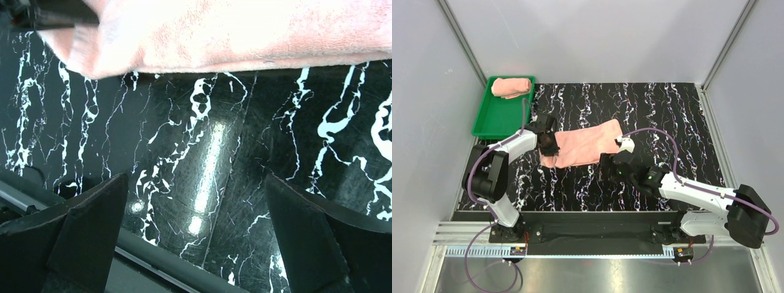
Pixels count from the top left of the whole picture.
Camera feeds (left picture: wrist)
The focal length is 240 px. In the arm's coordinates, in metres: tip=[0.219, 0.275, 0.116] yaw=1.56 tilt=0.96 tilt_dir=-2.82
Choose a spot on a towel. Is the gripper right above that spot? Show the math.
Towel: pixel (245, 30)
Going straight down, the gripper lands at: (240, 168)
Error right in the picture ≈ 0.016 m
Error up in the picture ≈ 0.122 m
Picture right, in the arm's axes = (cos(yaw), sin(yaw)) = (cos(1.56), sin(1.56)) = (0.011, 1.000)
Picture up, in the arm's axes = (-sin(yaw), cos(yaw)) = (-1.000, 0.011)
Move = error right × picture right + error up × picture up = 0.016 × (0.011, 1.000) + 0.122 × (-1.000, 0.011) = (-0.122, 0.017) m
Target = tip + move = (0.219, 0.275) + (-0.122, 0.017) = (0.097, 0.292) m
Distance to move = √((-0.122)² + 0.017²) = 0.123 m
Lined up (within 0.02 m)? 0.123 ≥ 0.02, so no
